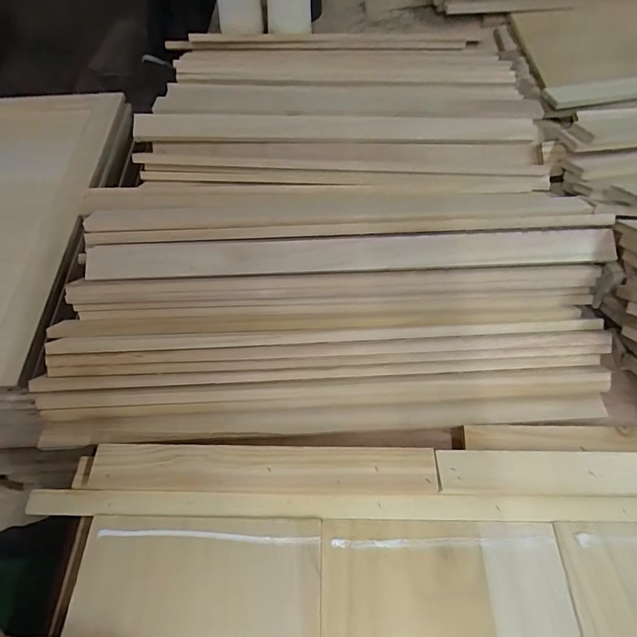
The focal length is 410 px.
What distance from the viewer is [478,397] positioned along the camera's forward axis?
30.1cm

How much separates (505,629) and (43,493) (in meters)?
0.308

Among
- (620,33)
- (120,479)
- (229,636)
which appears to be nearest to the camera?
(229,636)

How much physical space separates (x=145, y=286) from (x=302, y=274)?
12.5 cm

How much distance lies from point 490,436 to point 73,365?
1.015 ft

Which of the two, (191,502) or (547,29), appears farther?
(547,29)

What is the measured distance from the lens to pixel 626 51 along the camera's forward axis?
561mm

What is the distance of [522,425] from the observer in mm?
300

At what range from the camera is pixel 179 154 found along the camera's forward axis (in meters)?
0.420

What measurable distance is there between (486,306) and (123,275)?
0.948 feet

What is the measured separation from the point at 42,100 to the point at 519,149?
681 mm

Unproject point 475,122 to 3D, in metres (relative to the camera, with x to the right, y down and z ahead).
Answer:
(0.168, -0.211, 0.439)

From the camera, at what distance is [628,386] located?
32.5cm

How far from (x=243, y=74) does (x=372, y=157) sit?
0.216m

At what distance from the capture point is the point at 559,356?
0.304m

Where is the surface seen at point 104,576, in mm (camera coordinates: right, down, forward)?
(-133, 160, 254)

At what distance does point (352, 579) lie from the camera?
0.255 metres

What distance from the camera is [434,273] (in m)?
0.322

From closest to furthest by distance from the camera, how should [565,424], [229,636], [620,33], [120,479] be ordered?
[229,636] → [120,479] → [565,424] → [620,33]

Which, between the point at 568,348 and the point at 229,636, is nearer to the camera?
the point at 229,636

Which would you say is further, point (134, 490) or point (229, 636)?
point (134, 490)

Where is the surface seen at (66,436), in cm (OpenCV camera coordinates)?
(-18.3, 8.6, 29.8)

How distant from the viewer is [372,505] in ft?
0.897
